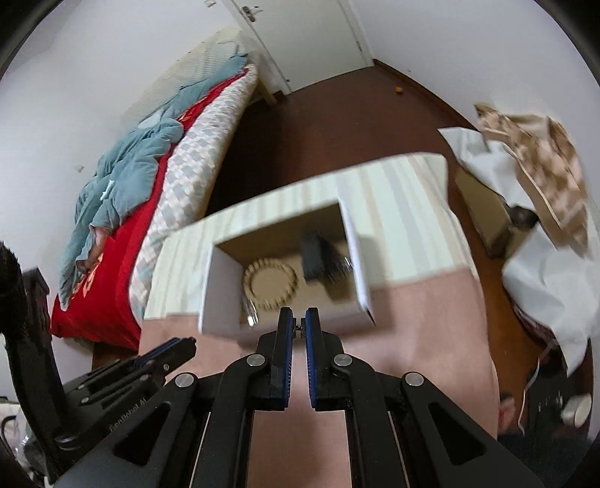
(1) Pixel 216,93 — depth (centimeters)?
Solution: 108
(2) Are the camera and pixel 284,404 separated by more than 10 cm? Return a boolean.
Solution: false
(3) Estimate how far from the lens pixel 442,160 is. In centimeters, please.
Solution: 32
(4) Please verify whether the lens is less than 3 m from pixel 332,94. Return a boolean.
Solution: true
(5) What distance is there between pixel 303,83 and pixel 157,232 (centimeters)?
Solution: 202
